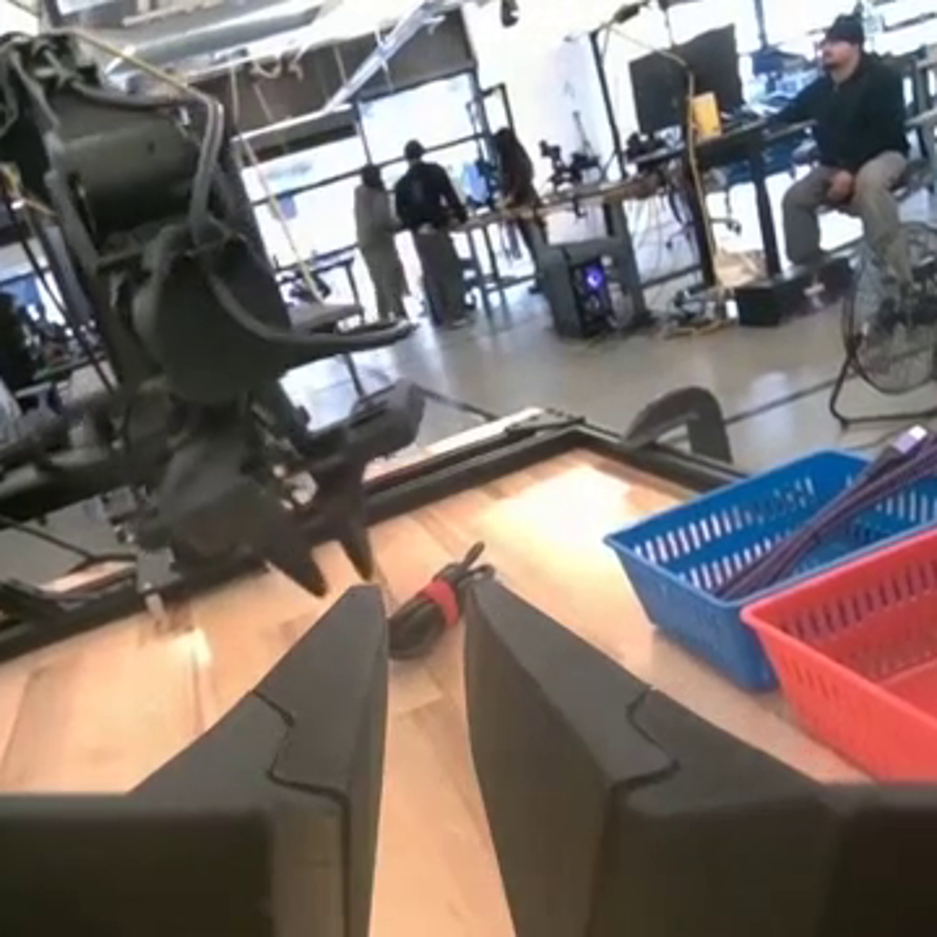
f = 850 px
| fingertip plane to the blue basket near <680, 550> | 33 centimeters |
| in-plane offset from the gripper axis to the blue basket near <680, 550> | right: 18 centimeters, down: 15 centimeters |
